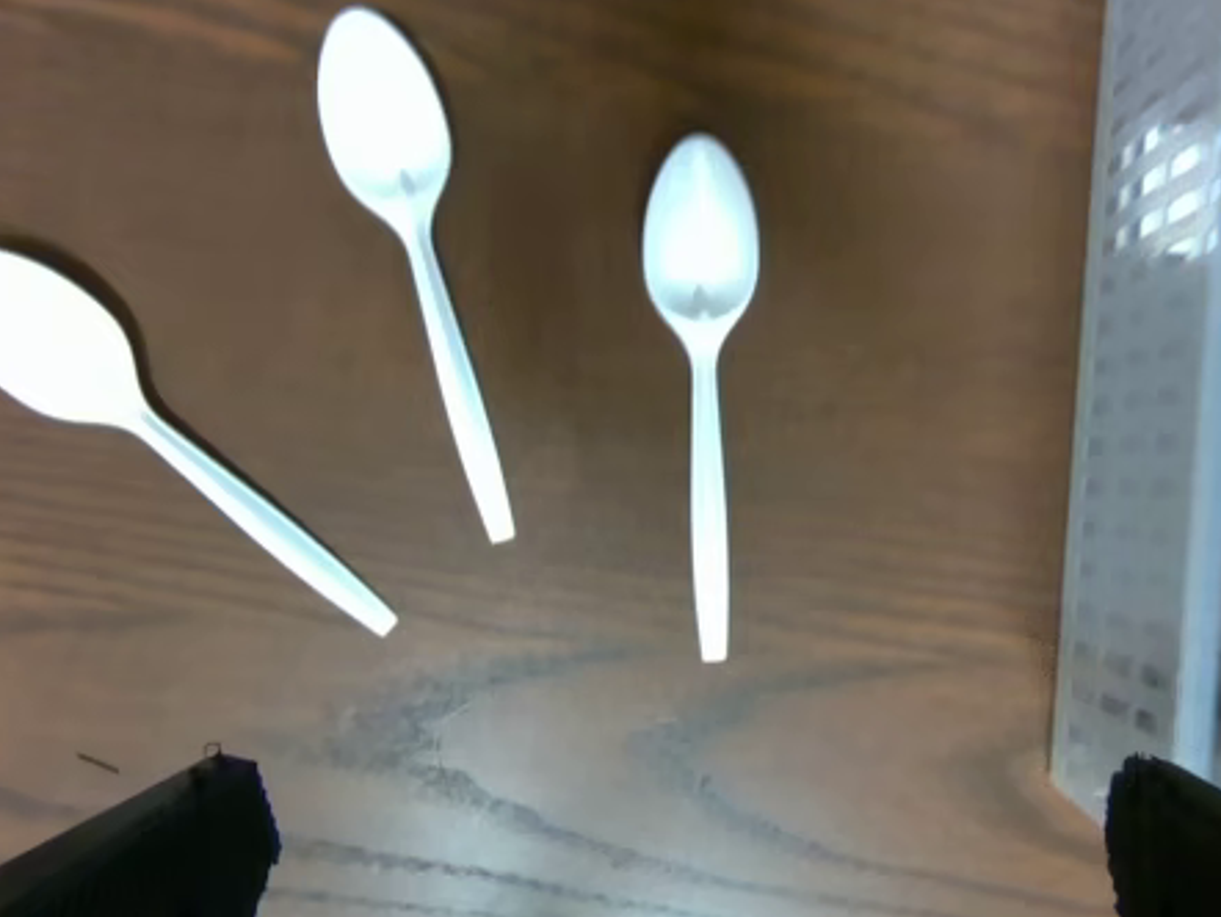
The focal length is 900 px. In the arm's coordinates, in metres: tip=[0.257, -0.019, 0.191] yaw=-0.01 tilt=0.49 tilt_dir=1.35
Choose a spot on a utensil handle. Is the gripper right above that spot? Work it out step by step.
Utensil handle: pixel (274, 531)
Going straight down, the gripper lands at: (603, 603)
Error right in the image ~ -0.105 m
Error up in the image ~ 0.023 m
Image right, in the arm's axes = (cos(yaw), sin(yaw)) = (cos(-0.01), sin(-0.01)) = (1.000, -0.010)
Image up, in the arm's axes = (-sin(yaw), cos(yaw)) = (0.010, 1.000)
Move = error right * image right + error up * image up = -0.105 * (1.000, -0.010) + 0.023 * (0.010, 1.000) = (-0.105, 0.024) m
Goal = tip + move = (0.257, -0.019) + (-0.105, 0.024) = (0.152, 0.005) m
Length of the move = sqrt((-0.105)**2 + 0.024**2) = 0.108 m
Lined up (within 0.02 m)? 0.108 >= 0.02, so no
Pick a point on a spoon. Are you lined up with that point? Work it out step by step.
Spoon: pixel (42, 338)
Going straight down, the gripper lands at: (603, 603)
Error right in the image ~ -0.174 m
Error up in the image ~ 0.081 m
Image right, in the arm's axes = (cos(yaw), sin(yaw)) = (cos(-0.01), sin(-0.01)) = (1.000, -0.010)
Image up, in the arm's axes = (-sin(yaw), cos(yaw)) = (0.010, 1.000)
Move = error right * image right + error up * image up = -0.174 * (1.000, -0.010) + 0.081 * (0.010, 1.000) = (-0.173, 0.083) m
Goal = tip + move = (0.257, -0.019) + (-0.173, 0.083) = (0.084, 0.064) m
Length of the move = sqrt((-0.173)**2 + 0.083**2) = 0.192 m
Lined up (within 0.02 m)? 0.192 >= 0.02, so no
